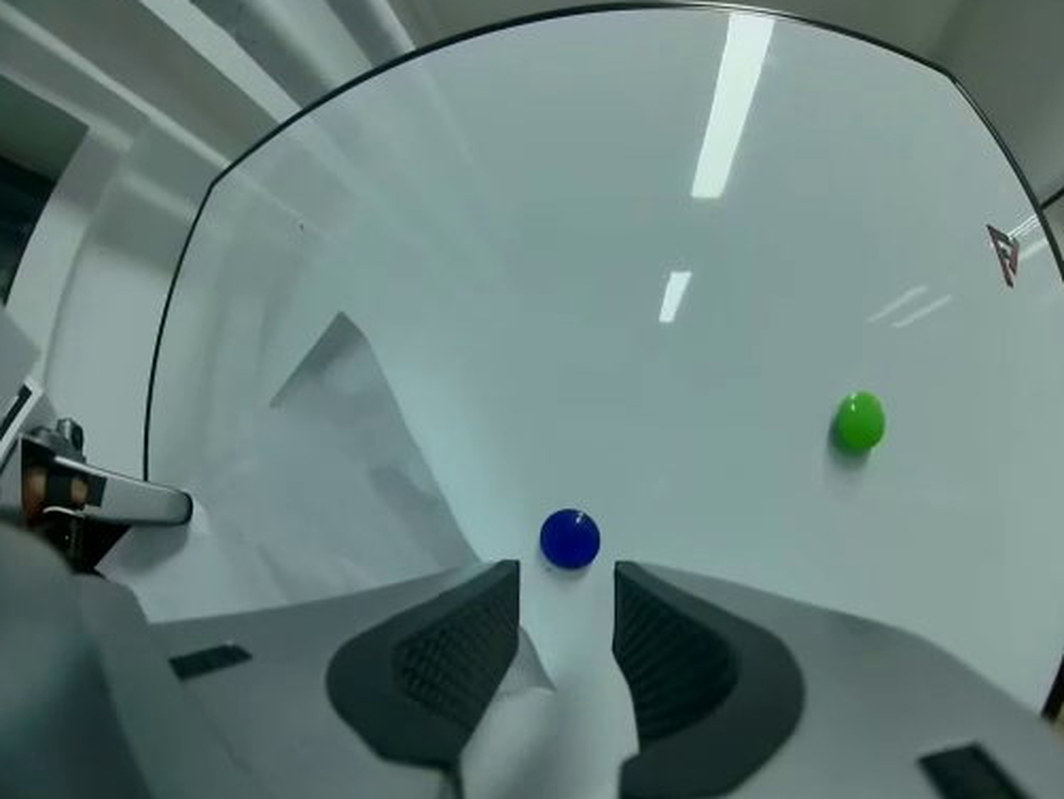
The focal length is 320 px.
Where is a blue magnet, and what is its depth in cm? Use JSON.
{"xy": [569, 539], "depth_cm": 15.0}
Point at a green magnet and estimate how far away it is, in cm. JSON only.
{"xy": [857, 420], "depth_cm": 13.0}
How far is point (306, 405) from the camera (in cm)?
19.8
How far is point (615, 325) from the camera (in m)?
0.164
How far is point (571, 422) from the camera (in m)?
0.161
